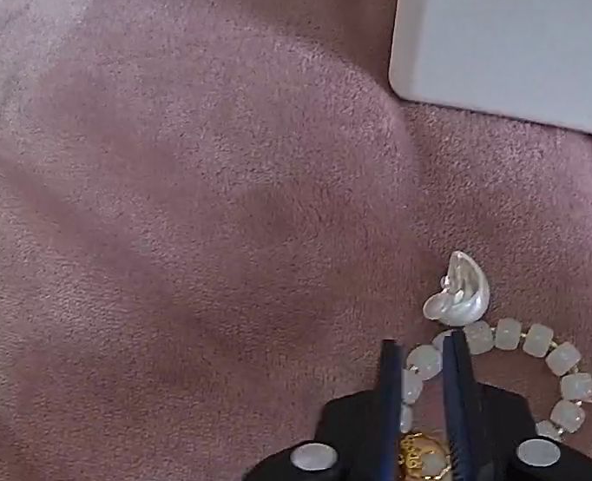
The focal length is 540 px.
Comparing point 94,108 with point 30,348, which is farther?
point 94,108

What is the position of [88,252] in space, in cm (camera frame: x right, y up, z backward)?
(-6.3, -0.4, -15.1)

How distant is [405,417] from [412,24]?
12.7cm

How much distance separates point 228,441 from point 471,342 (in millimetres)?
80

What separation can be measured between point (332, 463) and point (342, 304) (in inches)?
3.34

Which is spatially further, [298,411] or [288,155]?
[288,155]

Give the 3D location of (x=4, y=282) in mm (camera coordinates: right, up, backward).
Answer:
(-88, -13, -143)

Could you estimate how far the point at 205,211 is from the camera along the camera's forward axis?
6.49 inches

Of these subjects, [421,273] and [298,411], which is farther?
[421,273]

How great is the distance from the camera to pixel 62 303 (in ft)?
0.467

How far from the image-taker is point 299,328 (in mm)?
156

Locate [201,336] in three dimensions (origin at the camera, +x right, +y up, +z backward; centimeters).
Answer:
(-2.7, -2.7, -14.8)

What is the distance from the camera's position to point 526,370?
155 mm

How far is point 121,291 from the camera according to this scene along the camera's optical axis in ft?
0.485

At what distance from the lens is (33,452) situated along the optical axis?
0.394ft

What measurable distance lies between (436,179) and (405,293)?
45 mm

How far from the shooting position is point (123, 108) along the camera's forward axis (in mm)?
176

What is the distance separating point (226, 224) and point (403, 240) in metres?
0.058

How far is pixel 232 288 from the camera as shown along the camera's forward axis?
15.7 centimetres

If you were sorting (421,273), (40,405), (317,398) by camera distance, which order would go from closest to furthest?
(40,405), (317,398), (421,273)

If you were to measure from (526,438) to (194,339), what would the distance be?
95mm

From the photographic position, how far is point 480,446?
7.8 cm

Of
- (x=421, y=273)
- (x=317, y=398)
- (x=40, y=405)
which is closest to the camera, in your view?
(x=40, y=405)
